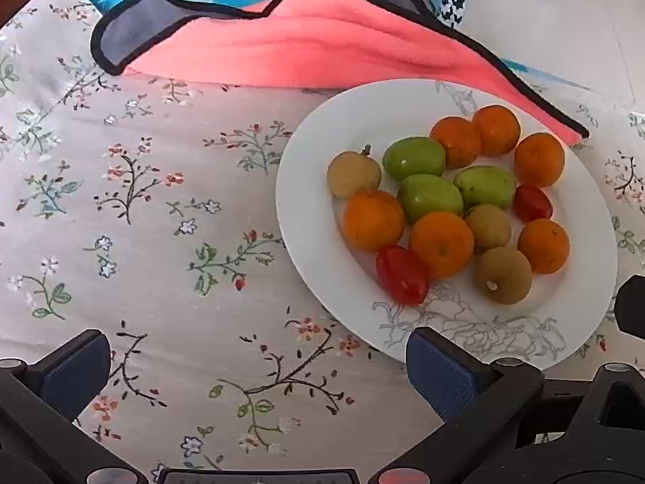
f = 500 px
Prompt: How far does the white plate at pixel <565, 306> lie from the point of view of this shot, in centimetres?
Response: approx. 22.4 centimetres

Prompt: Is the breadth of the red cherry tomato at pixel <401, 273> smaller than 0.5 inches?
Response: no

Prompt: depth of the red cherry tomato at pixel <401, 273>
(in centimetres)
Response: approx. 22.5 centimetres

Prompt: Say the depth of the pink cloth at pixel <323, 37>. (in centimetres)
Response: approx. 32.3 centimetres

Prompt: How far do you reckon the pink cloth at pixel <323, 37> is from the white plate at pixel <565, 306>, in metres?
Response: approx. 0.228 metres

